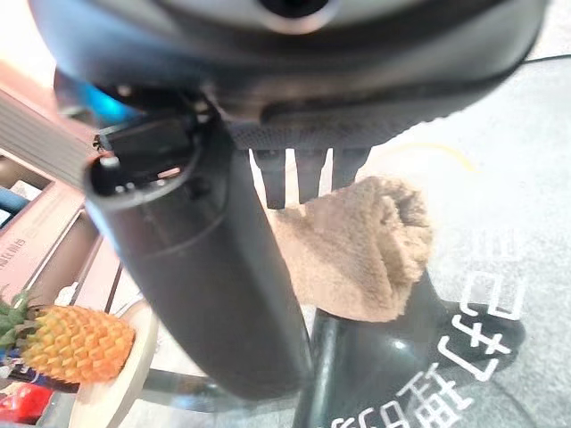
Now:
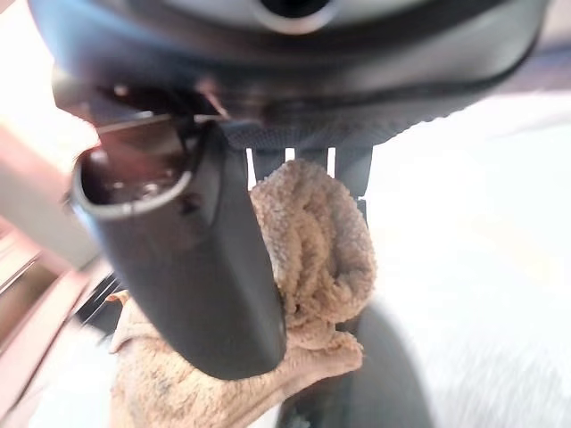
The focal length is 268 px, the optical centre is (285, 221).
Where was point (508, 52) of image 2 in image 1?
on the gripper
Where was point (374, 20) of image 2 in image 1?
on the gripper
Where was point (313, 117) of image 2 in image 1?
on the gripper
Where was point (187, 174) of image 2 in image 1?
moved
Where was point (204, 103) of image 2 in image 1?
on the gripper
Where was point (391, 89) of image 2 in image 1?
on the gripper
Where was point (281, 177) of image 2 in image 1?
moved
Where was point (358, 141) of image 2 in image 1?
on the gripper
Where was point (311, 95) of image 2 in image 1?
on the gripper
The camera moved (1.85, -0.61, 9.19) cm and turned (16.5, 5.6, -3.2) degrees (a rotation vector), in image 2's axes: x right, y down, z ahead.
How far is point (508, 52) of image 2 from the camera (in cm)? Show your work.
Same point in image 1: it moves with the camera, so can't triangulate
Depth ≈ 4.4 cm
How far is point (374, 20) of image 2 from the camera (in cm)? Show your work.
Same point in image 1: it moves with the camera, so can't triangulate
Depth ≈ 3.9 cm
